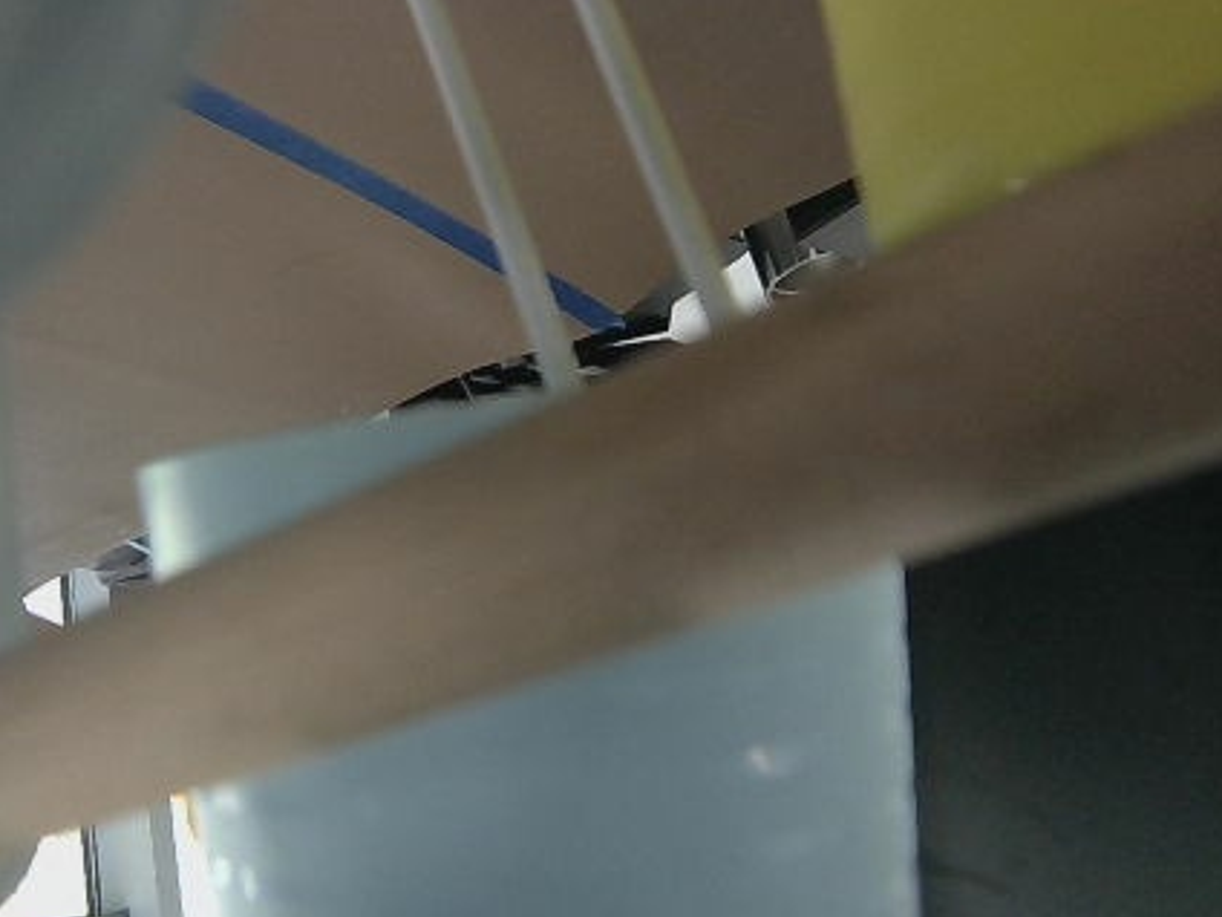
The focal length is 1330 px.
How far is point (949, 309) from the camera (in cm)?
5.5
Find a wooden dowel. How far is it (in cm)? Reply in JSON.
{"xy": [1090, 338], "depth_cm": 5.2}
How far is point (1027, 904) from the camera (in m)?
0.430
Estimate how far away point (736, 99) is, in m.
0.353
